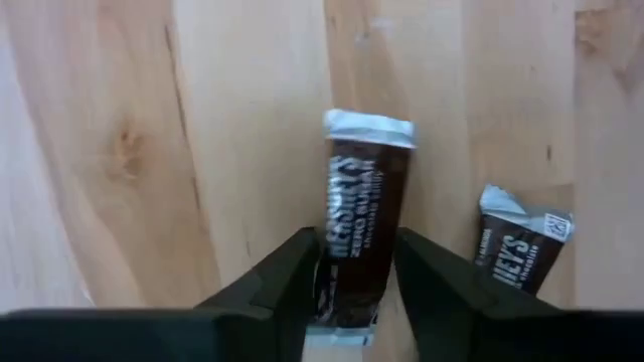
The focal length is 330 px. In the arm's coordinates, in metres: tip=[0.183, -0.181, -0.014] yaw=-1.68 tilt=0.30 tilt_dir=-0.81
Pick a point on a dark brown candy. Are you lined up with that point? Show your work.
Dark brown candy: at (359, 236)
Going straight down, the gripper lands at: (354, 240)
Error right in the image ≈ -0.004 m
Error up in the image ≈ 0.008 m
Image right, in the arm's axes = (cos(yaw), sin(yaw)) = (cos(-1.68), sin(-1.68)) = (-0.109, -0.994)
Image up, in the arm's axes = (-sin(yaw), cos(yaw)) = (0.994, -0.109)
Move = error right × image right + error up × image up = -0.004 × (-0.109, -0.994) + 0.008 × (0.994, -0.109) = (0.008, 0.003) m
Goal = tip + move = (0.183, -0.181) + (0.008, 0.003) = (0.191, -0.178) m
Distance to move = √(0.008² + 0.003²) = 0.009 m
Lined up (within 0.02 m)? 0.009 < 0.02, so yes
